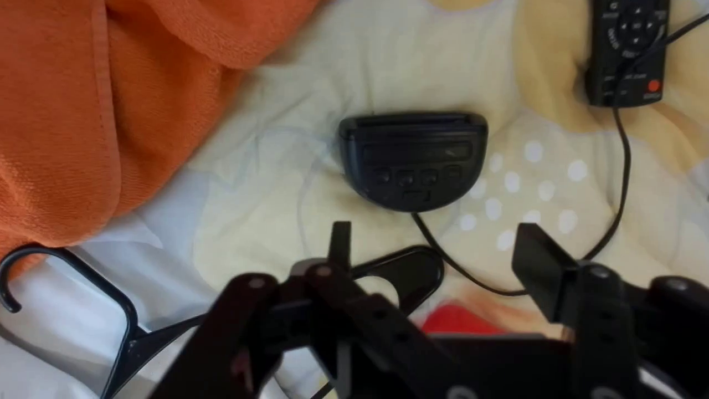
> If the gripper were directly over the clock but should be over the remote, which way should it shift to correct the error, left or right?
right
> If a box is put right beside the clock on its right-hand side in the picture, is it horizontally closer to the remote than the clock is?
yes
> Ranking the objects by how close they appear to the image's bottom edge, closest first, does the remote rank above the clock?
no
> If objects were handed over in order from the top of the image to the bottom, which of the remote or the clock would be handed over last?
the clock
